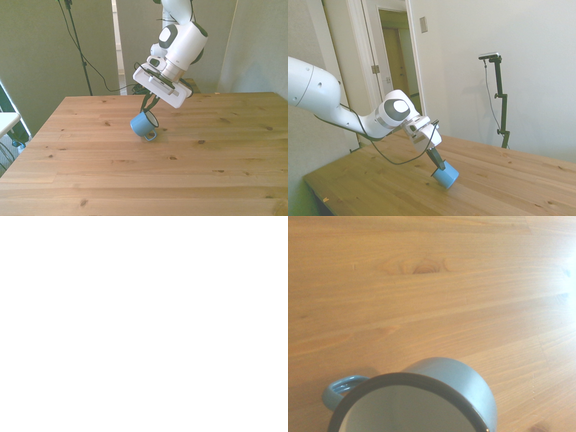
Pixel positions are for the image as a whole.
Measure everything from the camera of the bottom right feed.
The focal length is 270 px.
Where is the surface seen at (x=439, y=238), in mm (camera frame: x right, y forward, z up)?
(9, 304, 95)

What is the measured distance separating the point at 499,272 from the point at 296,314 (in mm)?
239

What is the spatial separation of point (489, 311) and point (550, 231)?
22.3 cm

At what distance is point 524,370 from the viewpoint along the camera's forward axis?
31.5 centimetres

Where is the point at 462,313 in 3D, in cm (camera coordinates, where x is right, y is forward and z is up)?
(3.2, 29.2, 1.1)

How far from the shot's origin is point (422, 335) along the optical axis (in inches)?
10.16

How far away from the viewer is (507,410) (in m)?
0.28

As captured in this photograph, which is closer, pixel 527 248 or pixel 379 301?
pixel 379 301

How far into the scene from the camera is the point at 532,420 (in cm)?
29.8

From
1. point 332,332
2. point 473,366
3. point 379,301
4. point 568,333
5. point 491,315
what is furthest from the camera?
point 568,333

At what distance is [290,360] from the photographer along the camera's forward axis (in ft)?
0.65

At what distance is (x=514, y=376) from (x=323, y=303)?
0.21m

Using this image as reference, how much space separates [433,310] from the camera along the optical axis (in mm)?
272

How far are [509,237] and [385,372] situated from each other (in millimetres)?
261

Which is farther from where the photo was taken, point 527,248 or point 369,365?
point 527,248

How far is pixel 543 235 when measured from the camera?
1.400 feet

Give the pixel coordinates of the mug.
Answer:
(423,396)

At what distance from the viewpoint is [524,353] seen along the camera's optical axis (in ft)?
1.06
